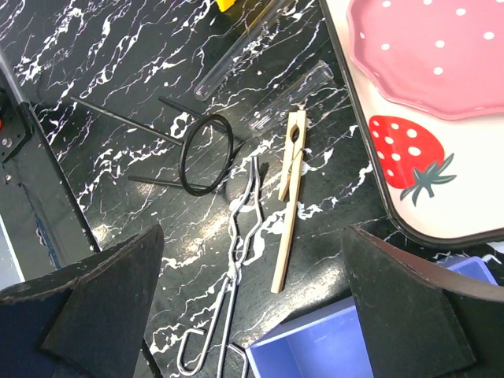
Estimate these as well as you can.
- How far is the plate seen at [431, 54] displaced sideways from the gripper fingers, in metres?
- Best guess: 0.157m right.
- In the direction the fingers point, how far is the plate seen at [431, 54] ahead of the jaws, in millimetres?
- 183mm more.
